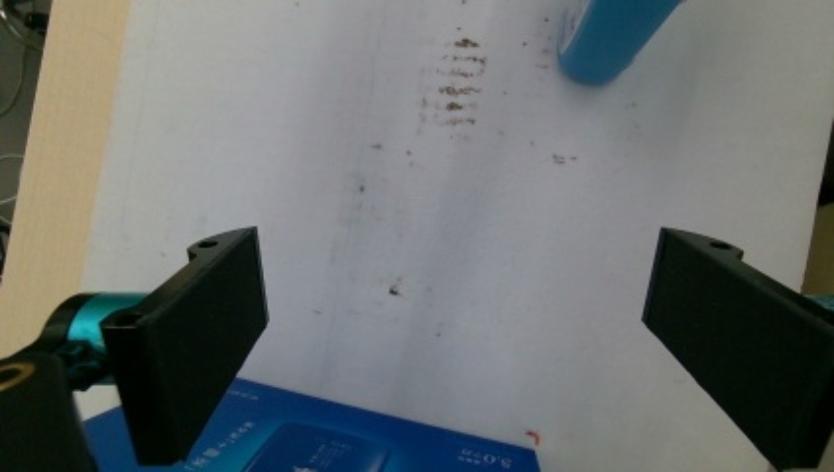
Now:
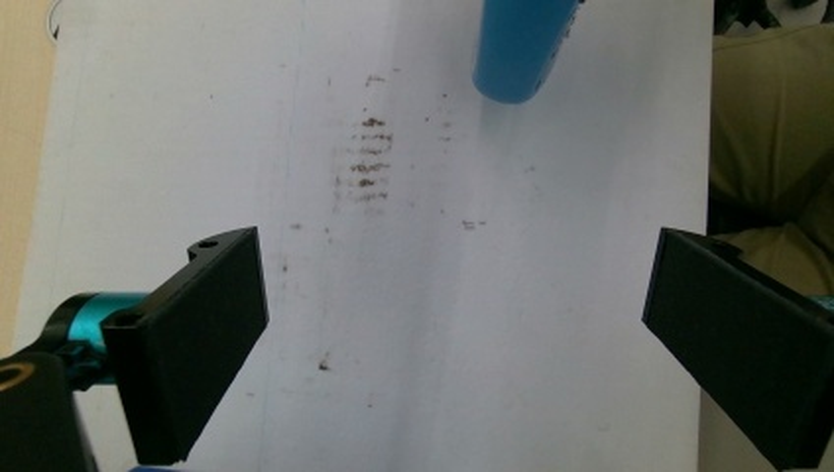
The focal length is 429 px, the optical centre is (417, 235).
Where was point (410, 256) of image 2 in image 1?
[493, 187]
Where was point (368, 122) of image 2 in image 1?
[462, 43]
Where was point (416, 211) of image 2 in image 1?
[504, 140]
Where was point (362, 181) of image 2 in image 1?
[450, 105]
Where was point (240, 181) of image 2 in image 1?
[322, 95]
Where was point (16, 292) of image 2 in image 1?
[90, 192]
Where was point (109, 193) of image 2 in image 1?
[186, 98]
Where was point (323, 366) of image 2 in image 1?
[394, 291]
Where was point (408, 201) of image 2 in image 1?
[496, 129]
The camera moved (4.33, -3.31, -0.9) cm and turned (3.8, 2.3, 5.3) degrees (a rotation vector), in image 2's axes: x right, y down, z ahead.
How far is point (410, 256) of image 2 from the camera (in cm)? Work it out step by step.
Same point in image 1: (493, 187)
Lens distortion: small
With the camera's turn undone = (493, 187) rotated by (-3.8, -2.3, -5.3) degrees = (472, 210)
Shift in x = 472 - 410 = 62 px
Pixels from centre = 472 - 417 = 55 px
Depth = (focal length · move right - pixels from centre · move ahead) / shift = (429 · 4.33 - 55 · (-0.9)) / 62 = (1857.57 - (-49.5)) / 62 = 1907.07 / 62 = 30.8 cm
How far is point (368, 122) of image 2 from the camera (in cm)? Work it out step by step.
Same point in image 1: (462, 43)
Lens distortion: small
With the camera's turn undone = (462, 43) rotated by (-3.8, -2.3, -5.3) degrees = (428, 74)
Shift in x = 428 - 368 = 60 px
Pixels from centre = 428 - 417 = 11 px
Depth = (focal length · move right - pixels from centre · move ahead) / shift = (429 · 4.33 - 11 · (-0.9)) / 60 = (1857.57 - (-9.9)) / 60 = 1867.47 / 60 = 31.1 cm
